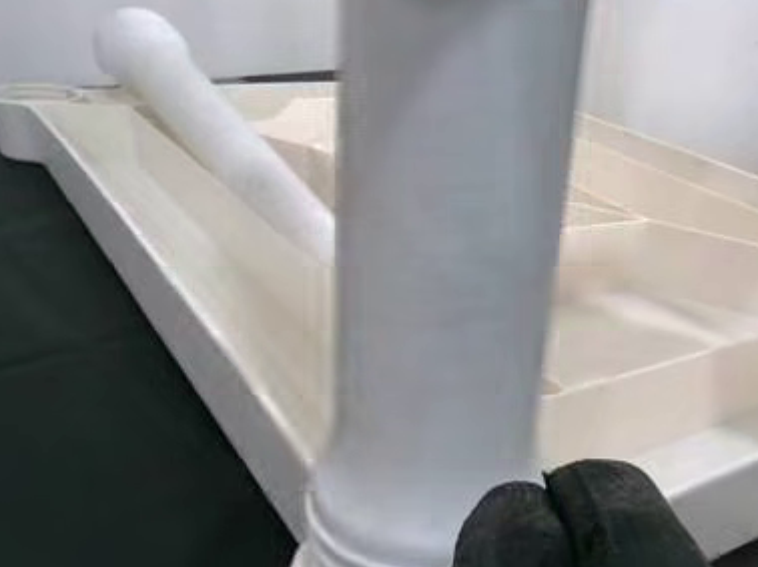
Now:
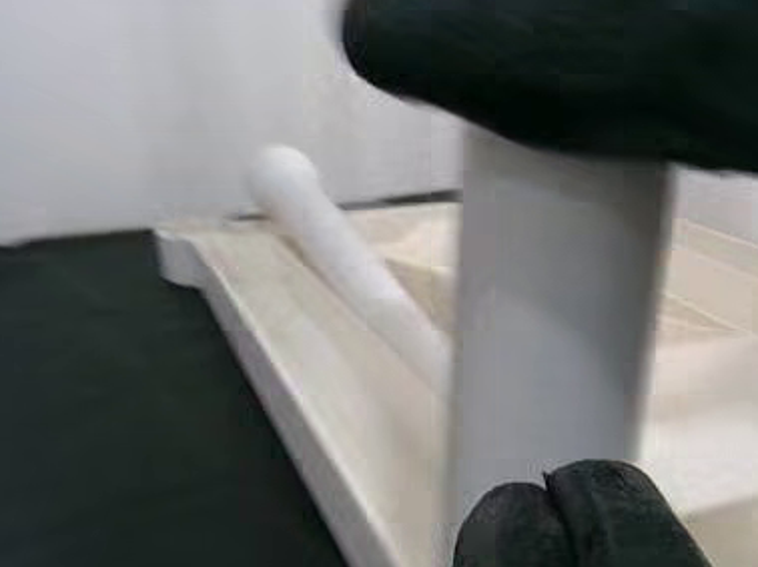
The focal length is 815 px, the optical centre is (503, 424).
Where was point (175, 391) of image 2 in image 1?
[14, 261]
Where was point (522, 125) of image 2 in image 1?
moved
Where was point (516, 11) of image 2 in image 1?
out of view
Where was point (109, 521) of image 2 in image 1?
out of view
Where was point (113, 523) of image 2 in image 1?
out of view
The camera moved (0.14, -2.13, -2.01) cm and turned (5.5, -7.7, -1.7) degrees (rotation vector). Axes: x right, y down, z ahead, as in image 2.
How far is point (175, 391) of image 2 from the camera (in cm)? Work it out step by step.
Same point in image 1: (14, 261)
Lens distortion: small
Corrected for the turn = (14, 261) rotated by (-5.5, 7.7, 1.7) degrees = (162, 337)
Disparity in y = 337 − 391 = -54 px
Pixels from centre = 337 − 424 = -87 px
Depth = (focal length × move down − pixels from centre × move ahead) / disparity = (815 × (-2.13) − (-87) × (-2.01)) / (-54) = (-1735.95 − 174.87) / (-54) = -1910.82 / (-54) = 35.4 cm
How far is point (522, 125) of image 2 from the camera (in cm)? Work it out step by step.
Same point in image 1: it moved, so can't triangulate
Depth by eye ≈ 11.1 cm
